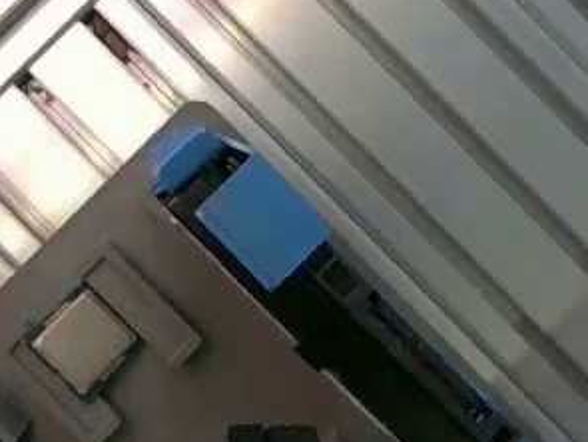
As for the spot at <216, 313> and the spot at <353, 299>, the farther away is the spot at <216, 313>.
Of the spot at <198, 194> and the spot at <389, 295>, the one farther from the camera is the spot at <389, 295>.
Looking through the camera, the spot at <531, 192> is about 358 millimetres away.
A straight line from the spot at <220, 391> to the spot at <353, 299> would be 160 millimetres long.
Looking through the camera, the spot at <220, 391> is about 337 millimetres away.
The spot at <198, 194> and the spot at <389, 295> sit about 176 millimetres from each other.
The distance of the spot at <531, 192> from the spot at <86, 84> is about 200 millimetres.
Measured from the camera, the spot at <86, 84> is 334 millimetres away.
